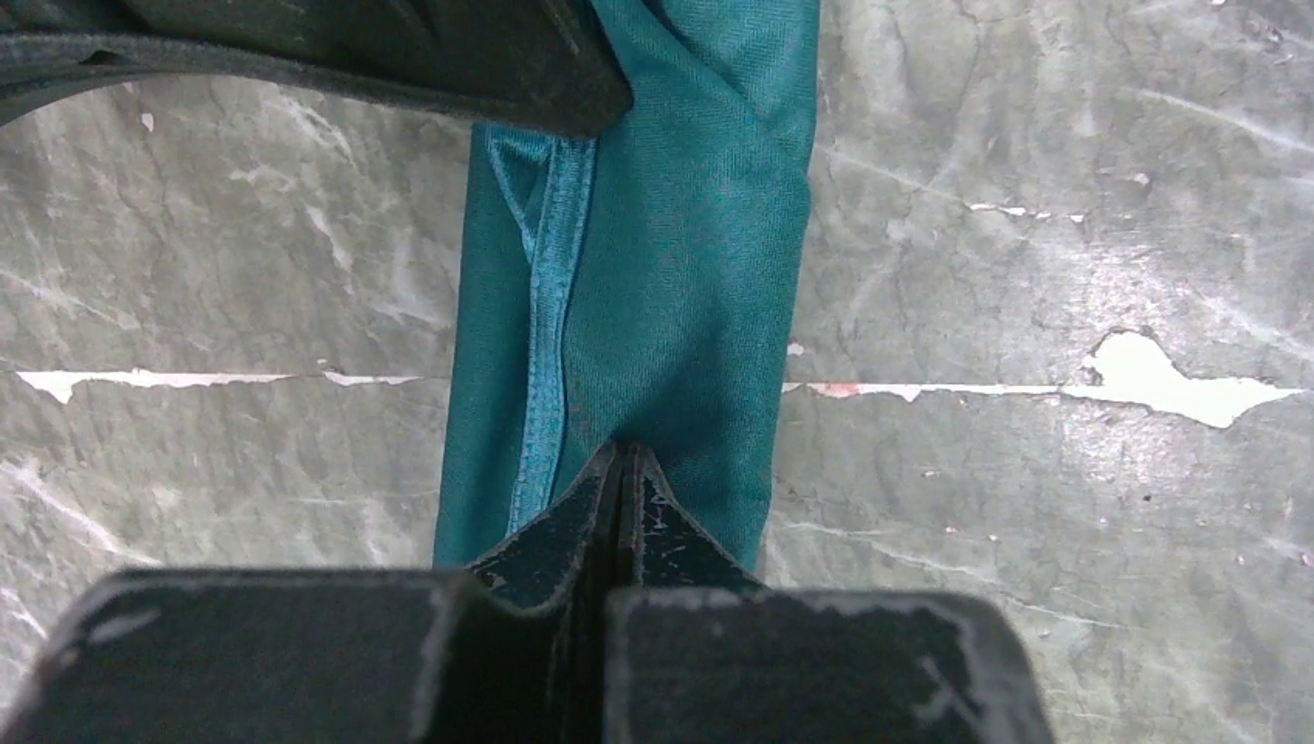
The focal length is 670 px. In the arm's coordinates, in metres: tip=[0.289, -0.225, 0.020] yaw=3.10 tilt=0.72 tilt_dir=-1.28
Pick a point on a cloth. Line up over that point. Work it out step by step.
Cloth: pixel (636, 228)
Going straight down, the gripper lands at: (642, 440)
Gap right in the image ≈ 0.002 m
Gap up in the image ≈ 0.049 m
Image right, in the arm's axes = (cos(yaw), sin(yaw)) = (cos(3.10), sin(3.10)) = (-0.999, 0.042)
Image up, in the arm's axes = (-sin(yaw), cos(yaw)) = (-0.042, -0.999)
Move = gap right * image right + gap up * image up = 0.002 * (-0.999, 0.042) + 0.049 * (-0.042, -0.999) = (-0.004, -0.049) m
Target = tip + move = (0.289, -0.225) + (-0.004, -0.049) = (0.285, -0.274) m
Distance to move = sqrt((-0.004)^2 + (-0.049)^2) = 0.049 m
Lined up before the move (within 0.02 m)? 0.049 >= 0.02, so no
